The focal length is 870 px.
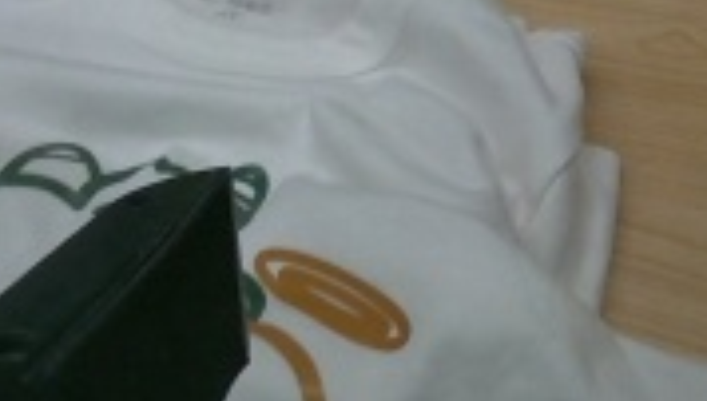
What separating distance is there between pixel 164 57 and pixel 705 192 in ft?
0.53

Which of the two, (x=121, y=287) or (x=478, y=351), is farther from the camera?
(x=478, y=351)

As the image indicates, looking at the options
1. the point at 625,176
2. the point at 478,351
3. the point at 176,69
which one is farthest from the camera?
the point at 176,69

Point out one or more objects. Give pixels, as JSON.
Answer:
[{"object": "T-shirt", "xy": [335, 172]}]

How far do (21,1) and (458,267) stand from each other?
186 mm

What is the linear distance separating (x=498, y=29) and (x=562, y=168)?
0.146 feet

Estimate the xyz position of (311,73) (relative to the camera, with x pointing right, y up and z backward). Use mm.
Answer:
(-11, 37, -256)

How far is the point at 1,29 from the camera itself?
0.29m

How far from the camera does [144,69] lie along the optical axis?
26.8 cm

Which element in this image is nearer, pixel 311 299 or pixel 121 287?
pixel 121 287

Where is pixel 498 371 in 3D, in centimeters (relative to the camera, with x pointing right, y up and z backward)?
(2.9, -3.4, -17.1)

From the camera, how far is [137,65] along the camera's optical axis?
271mm

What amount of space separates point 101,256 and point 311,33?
7.42 inches

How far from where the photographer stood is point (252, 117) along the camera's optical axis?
9.78 inches

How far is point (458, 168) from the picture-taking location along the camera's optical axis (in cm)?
21.8

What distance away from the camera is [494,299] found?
175mm

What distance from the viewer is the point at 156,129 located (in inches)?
10.07

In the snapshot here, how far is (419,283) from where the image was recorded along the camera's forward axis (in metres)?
0.18
